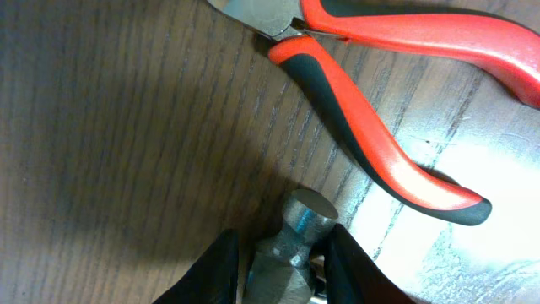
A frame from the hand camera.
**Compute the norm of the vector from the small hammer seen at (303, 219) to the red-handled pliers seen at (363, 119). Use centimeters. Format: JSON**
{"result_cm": 3.3}

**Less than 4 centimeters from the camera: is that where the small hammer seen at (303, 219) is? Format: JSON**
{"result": false}

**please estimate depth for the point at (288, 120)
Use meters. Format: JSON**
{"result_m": 0.087}

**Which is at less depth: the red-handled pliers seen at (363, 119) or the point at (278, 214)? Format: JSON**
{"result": "red-handled pliers seen at (363, 119)"}

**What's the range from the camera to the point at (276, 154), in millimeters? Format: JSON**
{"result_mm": 90}

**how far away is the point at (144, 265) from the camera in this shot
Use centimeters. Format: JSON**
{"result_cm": 10.4}

